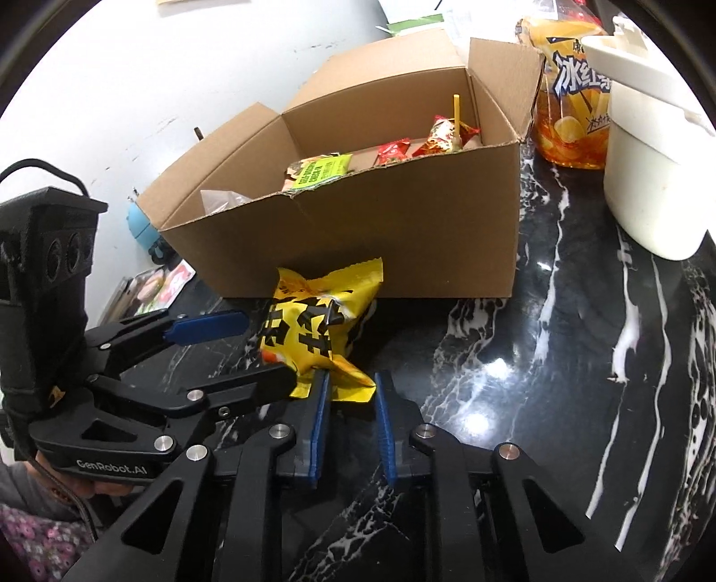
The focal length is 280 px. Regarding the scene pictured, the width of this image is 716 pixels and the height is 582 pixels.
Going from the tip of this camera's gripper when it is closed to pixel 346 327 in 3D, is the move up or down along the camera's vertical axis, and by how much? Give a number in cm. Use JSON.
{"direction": "up", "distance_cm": 2.7}

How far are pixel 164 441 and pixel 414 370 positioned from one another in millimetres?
114

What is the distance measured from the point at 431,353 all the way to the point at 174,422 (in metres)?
0.120

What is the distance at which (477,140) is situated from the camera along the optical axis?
0.743 ft

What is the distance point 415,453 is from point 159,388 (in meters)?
0.234

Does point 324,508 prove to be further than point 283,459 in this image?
Yes

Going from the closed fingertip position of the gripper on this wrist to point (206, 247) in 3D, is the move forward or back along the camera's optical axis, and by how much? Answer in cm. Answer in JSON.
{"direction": "forward", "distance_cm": 3.2}

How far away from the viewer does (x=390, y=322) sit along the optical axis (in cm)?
15.4

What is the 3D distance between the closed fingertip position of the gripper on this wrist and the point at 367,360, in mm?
19

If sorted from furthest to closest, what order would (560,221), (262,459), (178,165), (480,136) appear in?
(480,136), (178,165), (560,221), (262,459)

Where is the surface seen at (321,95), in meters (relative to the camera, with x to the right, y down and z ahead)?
(-0.037, -0.254, 0.261)

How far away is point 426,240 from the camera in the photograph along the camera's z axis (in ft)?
0.375

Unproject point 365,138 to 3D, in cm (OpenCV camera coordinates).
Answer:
(1.6, -20.6, 29.5)

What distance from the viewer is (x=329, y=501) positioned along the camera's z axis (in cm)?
10.6

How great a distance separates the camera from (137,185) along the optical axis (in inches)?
12.42

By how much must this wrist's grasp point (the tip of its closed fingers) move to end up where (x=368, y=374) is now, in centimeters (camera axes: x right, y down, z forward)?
(0.8, -0.1, 1.1)

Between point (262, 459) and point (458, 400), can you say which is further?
point (458, 400)

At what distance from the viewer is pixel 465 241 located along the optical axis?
0.110m

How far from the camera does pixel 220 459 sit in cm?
6.7

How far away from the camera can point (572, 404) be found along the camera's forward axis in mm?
89

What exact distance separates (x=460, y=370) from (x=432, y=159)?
9.4 cm

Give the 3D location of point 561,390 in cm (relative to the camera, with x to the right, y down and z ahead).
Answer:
(9.6, 3.9, 9.6)

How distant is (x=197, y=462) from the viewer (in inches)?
2.32

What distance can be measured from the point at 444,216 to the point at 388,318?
7.2cm

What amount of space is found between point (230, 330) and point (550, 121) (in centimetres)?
30.7

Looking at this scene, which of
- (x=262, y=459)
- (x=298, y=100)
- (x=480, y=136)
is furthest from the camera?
(x=298, y=100)

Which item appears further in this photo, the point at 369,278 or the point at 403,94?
the point at 403,94
